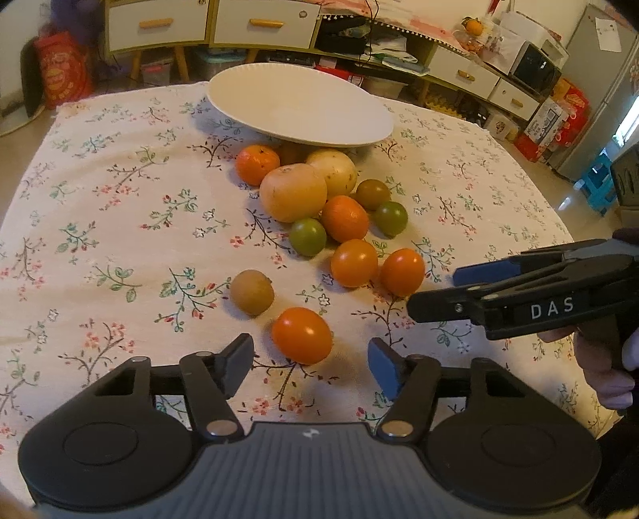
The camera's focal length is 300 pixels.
> Tell which is farther away: the spot at (487, 52) or the small brown fruit at pixel (251, 291). Answer in a sentence.
When the spot at (487, 52) and the small brown fruit at pixel (251, 291) are compared by camera distance, the farther is the spot at (487, 52).
> does the camera sit more than 0.5 metres from the large empty white plate at pixel (300, 107)
True or false?
False.
> Tell me how far into the scene the floral tablecloth at pixel (119, 208) sits, measured from the camera. Answer in m. Round it. Answer in a sentence.
The distance between the camera and the floral tablecloth at pixel (119, 208) comes out to 0.20 metres.
> What's the depth to the orange tomato at pixel (302, 334) in m? Round it. Answer in a sentence.
In camera coordinates, the orange tomato at pixel (302, 334) has a depth of 0.16 metres.
> How far does the spot at (533, 167) sit from the small brown fruit at pixel (251, 291) in m? Round it. Answer in a sentence.
The small brown fruit at pixel (251, 291) and the spot at (533, 167) are 2.06 metres apart.
> Can you measure the orange tomato at pixel (302, 334) to the large empty white plate at pixel (300, 107) in m? Round it. Answer in a sentence.
The vector from the orange tomato at pixel (302, 334) to the large empty white plate at pixel (300, 107) has a length of 0.29 metres.
> Checking: how far is the spot at (132, 142) from my camera right now in m? Round it. Answer in a sentence.
The scene depth at the spot at (132, 142) is 0.23 metres.
> distance camera the spot at (430, 216)
Answer in m. Round it. Answer in a sentence.
From the look of it, the spot at (430, 216) is 0.27 metres from the camera.
